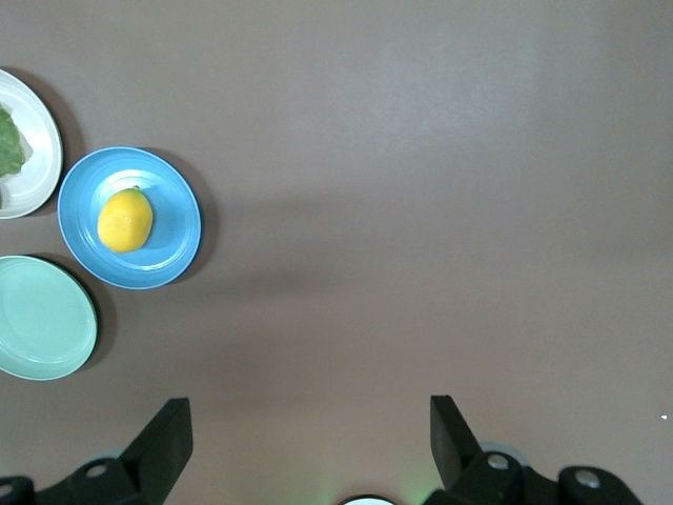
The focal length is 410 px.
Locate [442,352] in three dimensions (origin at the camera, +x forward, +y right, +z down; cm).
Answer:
(61.3, 15.5, 14.9)

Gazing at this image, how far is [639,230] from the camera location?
1.833 feet

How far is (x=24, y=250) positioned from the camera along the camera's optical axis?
0.597 meters

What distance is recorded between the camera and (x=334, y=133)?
0.541 metres

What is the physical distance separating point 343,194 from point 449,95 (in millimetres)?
188

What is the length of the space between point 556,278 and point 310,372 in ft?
1.275

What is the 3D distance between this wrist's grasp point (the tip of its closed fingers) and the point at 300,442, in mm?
557

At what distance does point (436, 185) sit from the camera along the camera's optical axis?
0.553 m

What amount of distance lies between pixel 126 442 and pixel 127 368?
0.138 meters

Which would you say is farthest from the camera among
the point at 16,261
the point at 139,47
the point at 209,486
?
the point at 209,486

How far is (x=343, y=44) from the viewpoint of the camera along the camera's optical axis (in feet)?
1.686

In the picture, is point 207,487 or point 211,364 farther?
point 207,487

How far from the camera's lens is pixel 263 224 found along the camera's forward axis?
0.575 m

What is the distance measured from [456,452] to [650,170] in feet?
1.952

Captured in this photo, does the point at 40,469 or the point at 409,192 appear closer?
the point at 409,192

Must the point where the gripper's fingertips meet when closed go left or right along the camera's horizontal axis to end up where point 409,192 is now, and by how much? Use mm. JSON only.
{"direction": "right", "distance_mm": 107}

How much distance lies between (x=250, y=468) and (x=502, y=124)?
2.154ft

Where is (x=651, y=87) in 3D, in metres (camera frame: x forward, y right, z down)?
(0.513, 0.397, -0.212)

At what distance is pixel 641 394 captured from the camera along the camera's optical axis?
0.620 metres

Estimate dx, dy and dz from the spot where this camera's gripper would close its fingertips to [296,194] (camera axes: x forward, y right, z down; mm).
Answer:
(399, -49, -143)

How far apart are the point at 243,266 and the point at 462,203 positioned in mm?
321

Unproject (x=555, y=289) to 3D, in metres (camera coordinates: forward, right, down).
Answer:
(0.584, 0.312, 0.051)

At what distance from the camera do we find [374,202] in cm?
56.1

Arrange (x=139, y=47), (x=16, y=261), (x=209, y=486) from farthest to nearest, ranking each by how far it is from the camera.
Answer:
(x=209, y=486), (x=16, y=261), (x=139, y=47)

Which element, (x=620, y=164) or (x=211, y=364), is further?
(x=211, y=364)

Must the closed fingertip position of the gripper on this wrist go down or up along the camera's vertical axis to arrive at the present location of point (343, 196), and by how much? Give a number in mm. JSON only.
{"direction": "up", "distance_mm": 139}

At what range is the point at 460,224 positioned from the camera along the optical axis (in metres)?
0.565
